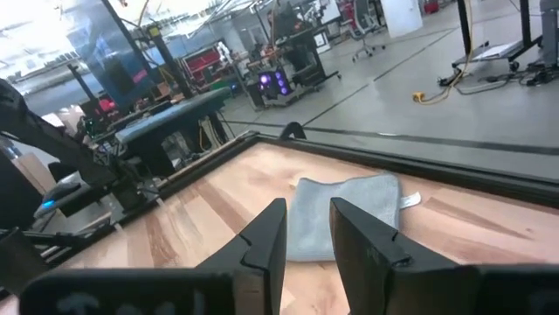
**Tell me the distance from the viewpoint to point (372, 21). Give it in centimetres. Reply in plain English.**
About 549 cm from the camera.

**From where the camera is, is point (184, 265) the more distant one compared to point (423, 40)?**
no

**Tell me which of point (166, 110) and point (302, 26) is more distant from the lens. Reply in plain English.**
Point (302, 26), it's more distant.

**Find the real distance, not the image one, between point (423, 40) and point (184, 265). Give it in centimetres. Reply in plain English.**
Estimated: 536 cm.

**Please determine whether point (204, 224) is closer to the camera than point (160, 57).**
yes

